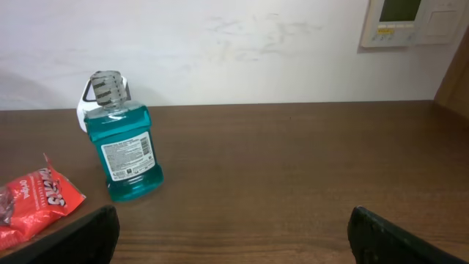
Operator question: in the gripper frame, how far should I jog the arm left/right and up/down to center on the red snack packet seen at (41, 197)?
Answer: left: 24.2cm and down: 12.8cm
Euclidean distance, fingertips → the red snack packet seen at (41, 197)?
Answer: 31.8cm
